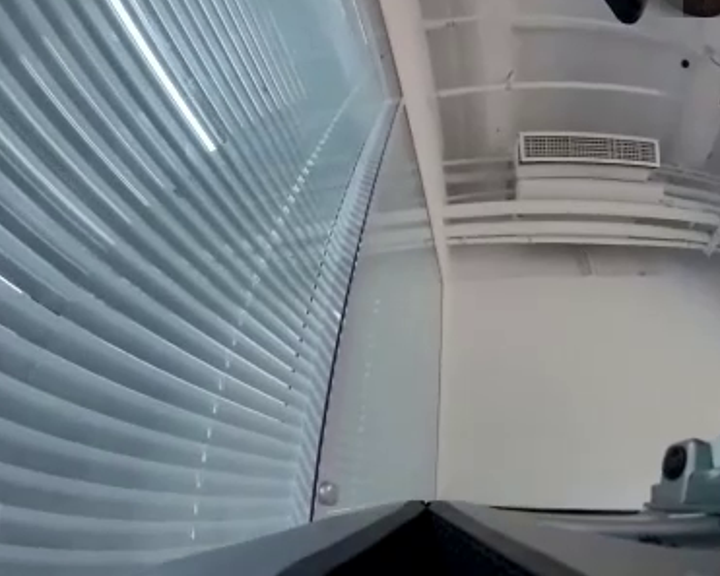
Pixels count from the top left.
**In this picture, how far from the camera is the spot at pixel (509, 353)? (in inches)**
approximately 59.0 in

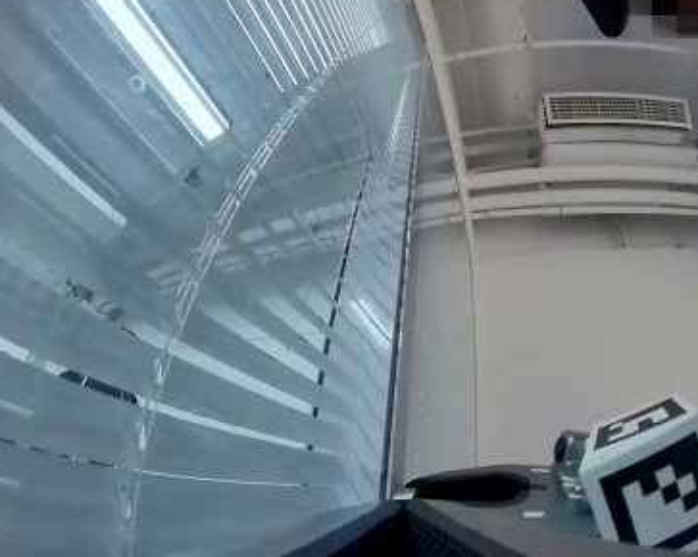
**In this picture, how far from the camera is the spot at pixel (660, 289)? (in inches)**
approximately 45.2 in

